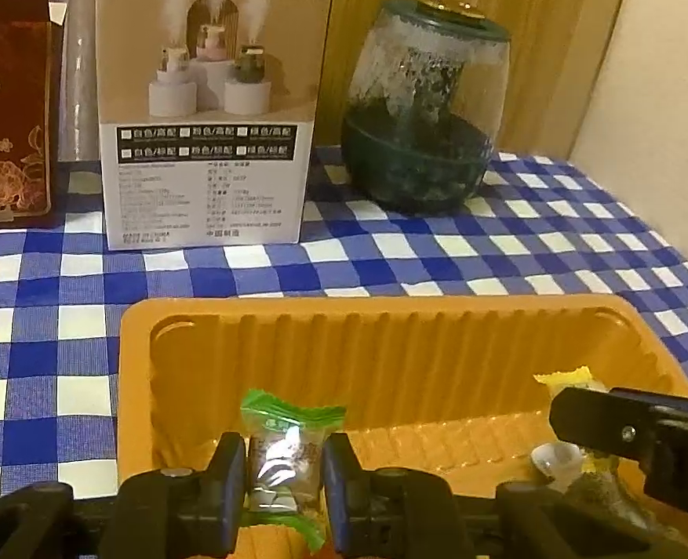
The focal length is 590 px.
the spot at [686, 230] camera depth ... 53.8 cm
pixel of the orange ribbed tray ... [382, 318]
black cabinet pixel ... not found
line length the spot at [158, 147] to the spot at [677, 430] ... 30.8 cm
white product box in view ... yes
